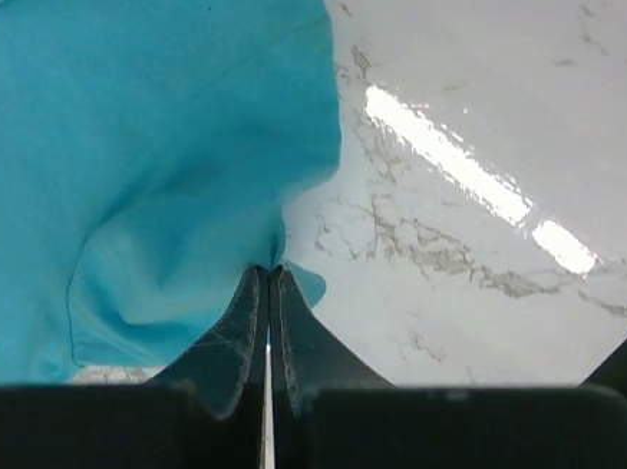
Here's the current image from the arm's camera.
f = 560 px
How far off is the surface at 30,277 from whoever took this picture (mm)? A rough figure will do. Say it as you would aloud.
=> Two hundred sixty-two millimetres.
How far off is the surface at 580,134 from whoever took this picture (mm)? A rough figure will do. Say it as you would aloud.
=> Two hundred forty-one millimetres.
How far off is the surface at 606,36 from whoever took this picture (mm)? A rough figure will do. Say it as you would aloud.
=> Two hundred thirty millimetres.
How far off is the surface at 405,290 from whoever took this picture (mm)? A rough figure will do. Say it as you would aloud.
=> Two hundred sixty millimetres.
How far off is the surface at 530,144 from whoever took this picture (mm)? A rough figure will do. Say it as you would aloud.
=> Two hundred forty-two millimetres.
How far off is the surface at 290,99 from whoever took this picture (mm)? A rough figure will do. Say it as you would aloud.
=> Two hundred thirty-seven millimetres.
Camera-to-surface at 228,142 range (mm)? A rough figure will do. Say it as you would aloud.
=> Two hundred forty-two millimetres.
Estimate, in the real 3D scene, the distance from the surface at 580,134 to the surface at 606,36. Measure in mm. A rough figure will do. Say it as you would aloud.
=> Forty millimetres.
